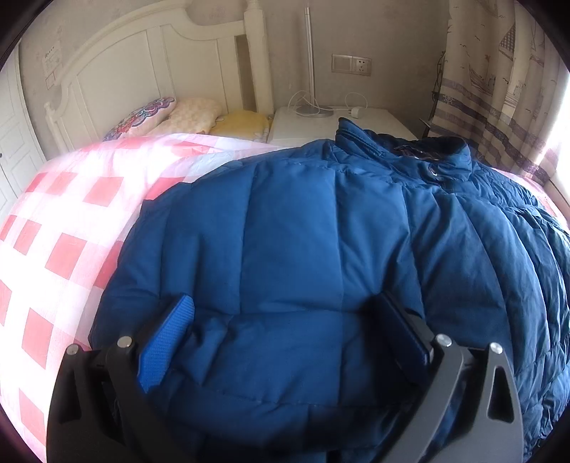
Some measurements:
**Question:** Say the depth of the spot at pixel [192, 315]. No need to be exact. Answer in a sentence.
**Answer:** The distance between the lens and the spot at pixel [192, 315] is 0.10 m.

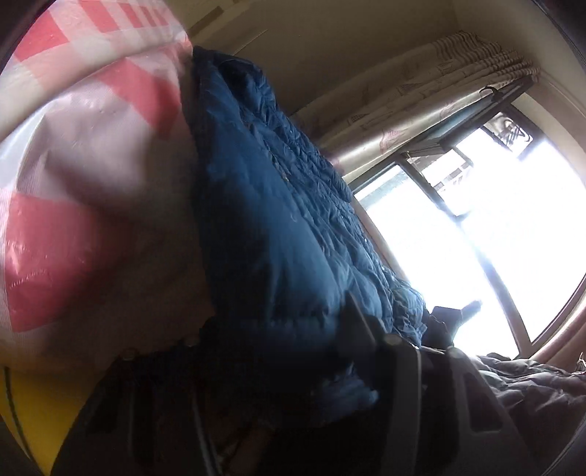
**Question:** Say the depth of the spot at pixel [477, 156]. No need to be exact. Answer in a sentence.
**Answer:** The distance between the lens and the spot at pixel [477, 156] is 1.02 m.

